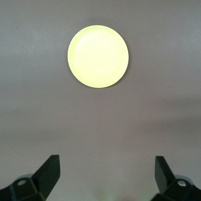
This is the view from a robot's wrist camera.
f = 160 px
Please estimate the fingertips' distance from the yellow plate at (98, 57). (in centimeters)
Approximately 39.6 centimeters.

